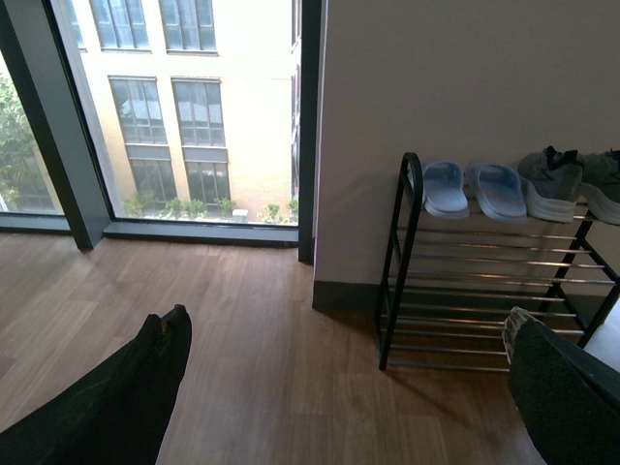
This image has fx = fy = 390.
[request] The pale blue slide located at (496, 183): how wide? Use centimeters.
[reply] Around 8.5 cm across.
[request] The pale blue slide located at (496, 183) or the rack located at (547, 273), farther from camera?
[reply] Farther: the rack
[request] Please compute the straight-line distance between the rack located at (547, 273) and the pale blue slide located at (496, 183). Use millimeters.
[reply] My estimate is 375 mm.
